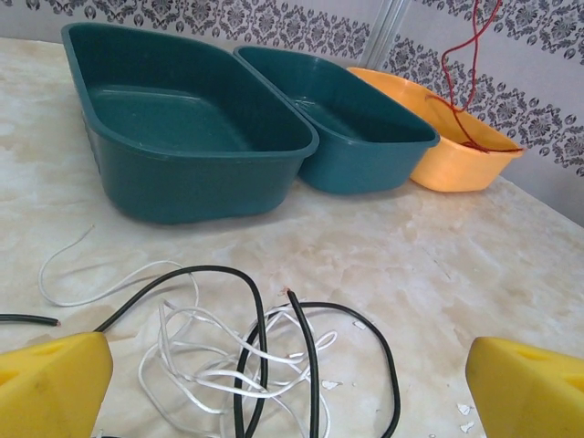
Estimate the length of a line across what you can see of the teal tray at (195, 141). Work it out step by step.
True size ≈ 14.4 cm
Opposite edges: (83, 115), (312, 153)
Apparent size = √((312 − 83)² + (153 − 115)²) = 232 px
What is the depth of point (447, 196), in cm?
42.7
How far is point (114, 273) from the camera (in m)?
0.207
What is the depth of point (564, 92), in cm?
54.2
